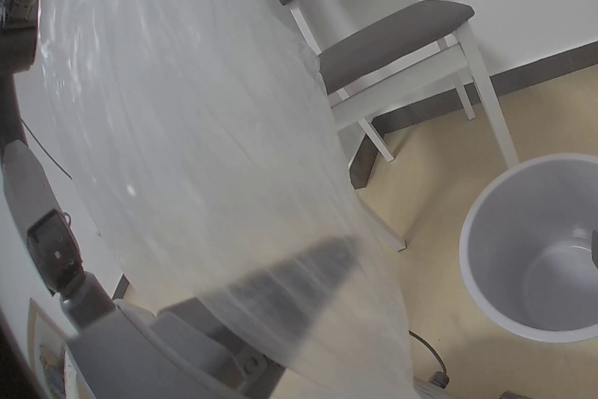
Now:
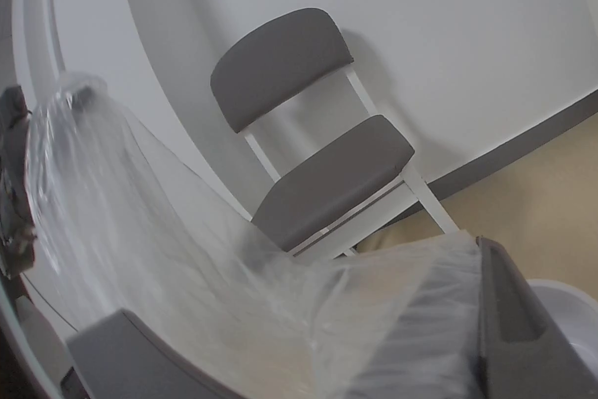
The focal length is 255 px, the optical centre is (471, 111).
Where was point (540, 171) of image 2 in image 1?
[576, 91]
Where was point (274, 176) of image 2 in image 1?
[315, 50]
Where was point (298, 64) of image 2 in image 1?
out of view
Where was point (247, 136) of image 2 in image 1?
[293, 10]
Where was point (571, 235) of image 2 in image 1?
out of view
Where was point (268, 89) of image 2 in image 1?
out of view
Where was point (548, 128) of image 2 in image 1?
[591, 53]
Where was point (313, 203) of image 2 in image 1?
[363, 51]
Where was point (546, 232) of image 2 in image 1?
[576, 144]
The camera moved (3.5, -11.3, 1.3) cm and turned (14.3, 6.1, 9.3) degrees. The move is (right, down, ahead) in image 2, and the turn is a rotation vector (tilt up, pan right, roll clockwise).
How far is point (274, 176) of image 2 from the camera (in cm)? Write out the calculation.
Match in image 1: (315, 50)
Lens distortion: too large to triangulate
Depth ~ 58.4 cm
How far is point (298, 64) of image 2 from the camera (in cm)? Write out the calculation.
Match in image 1: out of view, so can't triangulate
Depth ~ 57.2 cm
